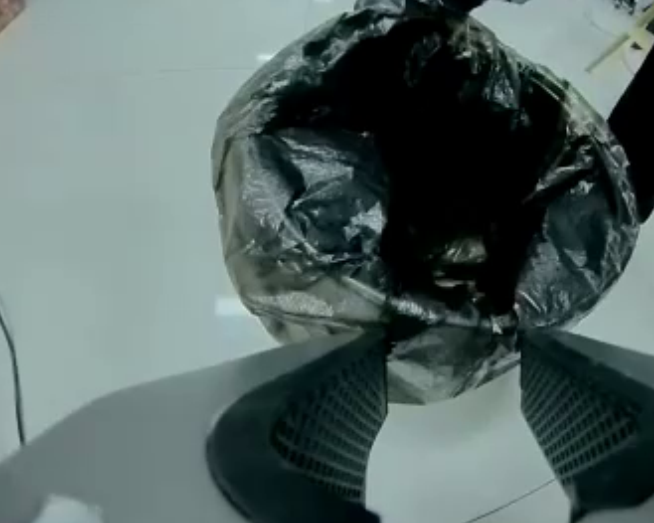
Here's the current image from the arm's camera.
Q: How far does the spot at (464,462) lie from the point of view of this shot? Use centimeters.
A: approx. 33.4 cm
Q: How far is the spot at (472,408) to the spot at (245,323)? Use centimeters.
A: approx. 30.7 cm
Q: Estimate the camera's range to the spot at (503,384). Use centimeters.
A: approx. 36.3 cm
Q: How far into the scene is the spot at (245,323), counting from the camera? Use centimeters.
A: approx. 41.6 cm
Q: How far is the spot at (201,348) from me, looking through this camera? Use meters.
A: approx. 0.405 m
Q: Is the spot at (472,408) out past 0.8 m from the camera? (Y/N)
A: N
